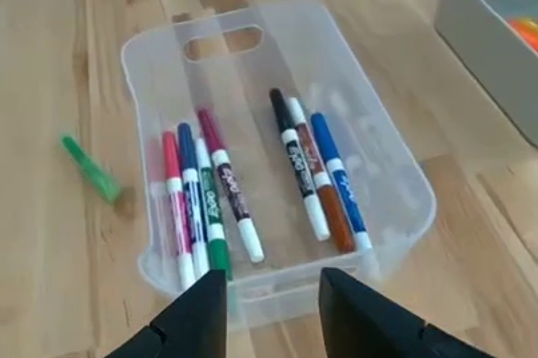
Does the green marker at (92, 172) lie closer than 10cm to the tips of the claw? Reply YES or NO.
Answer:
NO.
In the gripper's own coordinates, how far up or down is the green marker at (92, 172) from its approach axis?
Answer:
Down 3.2cm.
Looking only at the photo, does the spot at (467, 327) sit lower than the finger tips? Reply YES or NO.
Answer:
YES.
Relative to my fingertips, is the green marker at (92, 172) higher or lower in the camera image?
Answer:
Higher.
